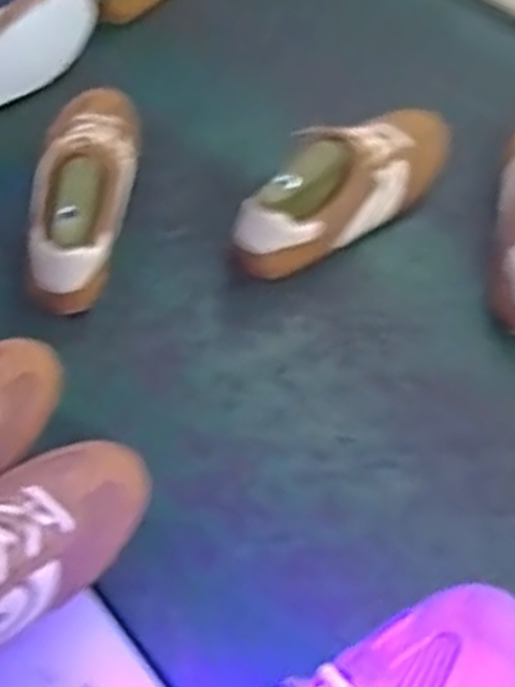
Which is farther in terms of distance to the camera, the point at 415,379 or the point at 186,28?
the point at 186,28

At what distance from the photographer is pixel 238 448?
73.9cm

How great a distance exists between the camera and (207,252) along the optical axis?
862 millimetres

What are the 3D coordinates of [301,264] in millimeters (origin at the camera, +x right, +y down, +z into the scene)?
(40, -78, 852)

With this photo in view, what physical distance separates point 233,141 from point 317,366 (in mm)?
324

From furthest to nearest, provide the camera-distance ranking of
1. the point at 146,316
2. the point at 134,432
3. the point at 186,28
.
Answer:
the point at 186,28, the point at 146,316, the point at 134,432

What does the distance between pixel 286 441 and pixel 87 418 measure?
169 mm

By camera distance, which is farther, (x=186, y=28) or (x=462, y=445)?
(x=186, y=28)

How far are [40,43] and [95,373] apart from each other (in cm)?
42.1

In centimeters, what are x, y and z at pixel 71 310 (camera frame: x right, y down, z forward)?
(-16.9, -3.0, 77.0)

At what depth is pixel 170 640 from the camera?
0.658 m

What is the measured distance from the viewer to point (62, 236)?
736 millimetres

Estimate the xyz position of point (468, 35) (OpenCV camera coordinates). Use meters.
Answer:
(0.269, -0.399, 1.142)

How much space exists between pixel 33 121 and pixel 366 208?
0.374m

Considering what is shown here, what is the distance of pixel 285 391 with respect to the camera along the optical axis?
780 mm

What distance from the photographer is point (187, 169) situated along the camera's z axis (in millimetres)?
933

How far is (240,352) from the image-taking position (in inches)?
31.43

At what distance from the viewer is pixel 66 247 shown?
2.399 feet

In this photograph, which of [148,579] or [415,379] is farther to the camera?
[415,379]

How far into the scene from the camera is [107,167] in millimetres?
784

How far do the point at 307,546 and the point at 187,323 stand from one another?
8.83 inches

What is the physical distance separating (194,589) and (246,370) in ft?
0.650

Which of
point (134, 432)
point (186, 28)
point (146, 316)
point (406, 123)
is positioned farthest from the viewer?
point (186, 28)
